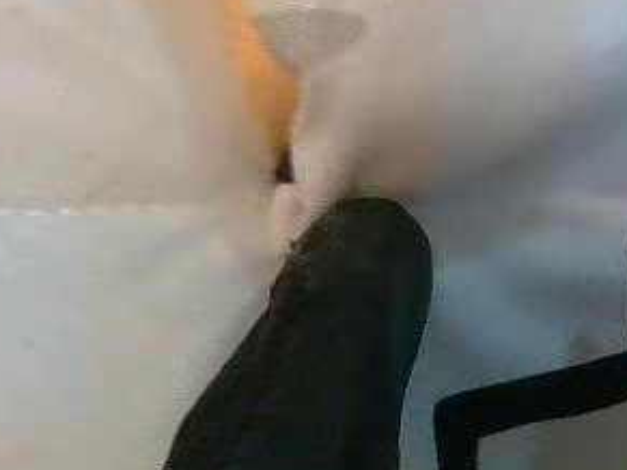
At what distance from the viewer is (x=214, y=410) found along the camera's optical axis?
0.070 metres

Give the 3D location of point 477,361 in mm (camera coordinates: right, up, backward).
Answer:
(21, -16, -113)

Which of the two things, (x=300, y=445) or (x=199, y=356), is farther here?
(x=199, y=356)

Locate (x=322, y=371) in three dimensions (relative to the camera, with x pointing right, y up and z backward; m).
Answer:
(0.001, -0.011, -0.070)

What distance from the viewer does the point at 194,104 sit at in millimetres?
98

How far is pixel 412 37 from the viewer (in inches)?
3.65

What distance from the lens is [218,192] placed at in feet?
0.334

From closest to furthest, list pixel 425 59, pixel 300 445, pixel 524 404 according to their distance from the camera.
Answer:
pixel 300 445 → pixel 425 59 → pixel 524 404

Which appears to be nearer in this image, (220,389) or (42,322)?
(220,389)

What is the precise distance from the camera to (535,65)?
0.094 m

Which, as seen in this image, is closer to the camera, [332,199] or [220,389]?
[220,389]

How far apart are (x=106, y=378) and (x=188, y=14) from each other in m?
0.040

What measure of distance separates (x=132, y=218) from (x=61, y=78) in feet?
0.057

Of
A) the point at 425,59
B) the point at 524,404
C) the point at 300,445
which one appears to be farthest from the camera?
the point at 524,404

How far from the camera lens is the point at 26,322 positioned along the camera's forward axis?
99 millimetres

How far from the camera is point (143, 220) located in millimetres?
102

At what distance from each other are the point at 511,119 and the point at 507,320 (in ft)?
0.092

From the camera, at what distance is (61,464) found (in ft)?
0.320

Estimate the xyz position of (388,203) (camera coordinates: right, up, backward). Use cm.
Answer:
(0.9, 0.4, -10.1)

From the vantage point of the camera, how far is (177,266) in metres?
0.101

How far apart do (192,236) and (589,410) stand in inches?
2.26
